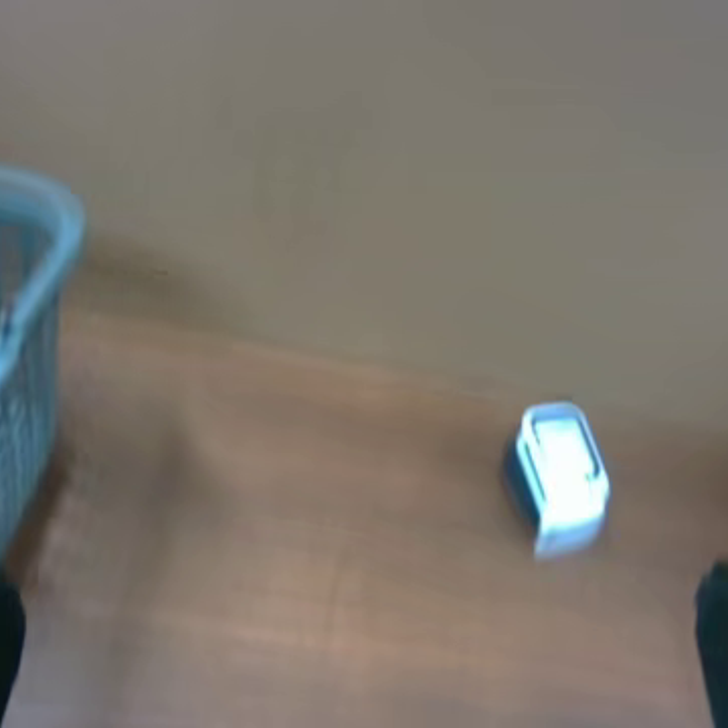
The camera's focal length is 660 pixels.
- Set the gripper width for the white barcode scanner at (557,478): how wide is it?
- 0.106 m
